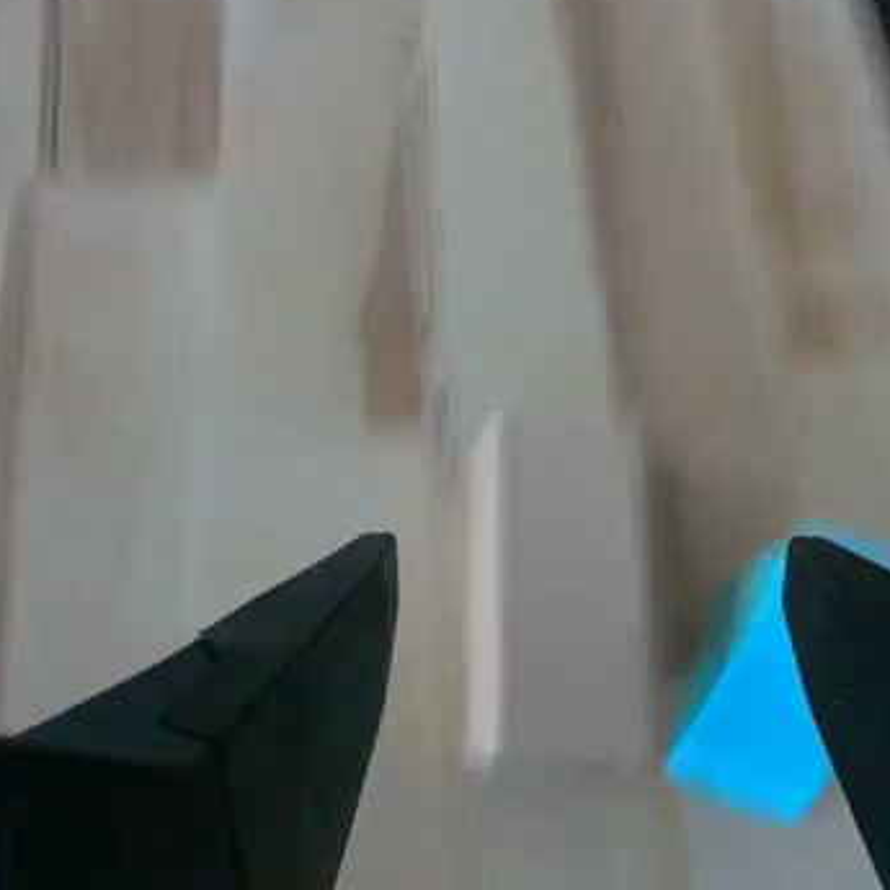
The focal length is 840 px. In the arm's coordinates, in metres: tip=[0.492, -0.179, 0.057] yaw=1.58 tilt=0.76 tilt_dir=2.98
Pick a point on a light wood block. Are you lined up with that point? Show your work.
Light wood block: pixel (550, 581)
Going straight down, the gripper lands at: (557, 625)
Error right in the image ≈ -0.001 m
Error up in the image ≈ 0.008 m
Image right, in the arm's axes = (cos(yaw), sin(yaw)) = (cos(1.58), sin(1.58)) = (-0.009, 1.000)
Image up, in the arm's axes = (-sin(yaw), cos(yaw)) = (-1.000, -0.009)
Move = error right × image right + error up × image up = -0.001 × (-0.009, 1.000) + 0.008 × (-1.000, -0.009) = (-0.008, -0.001) m
Target = tip + move = (0.492, -0.179) + (-0.008, -0.001) = (0.484, -0.180) m
Length of the move = √((-0.008)² + (-0.001)²) = 0.008 m
Lined up (within 0.02 m)? 0.008 < 0.02, so yes
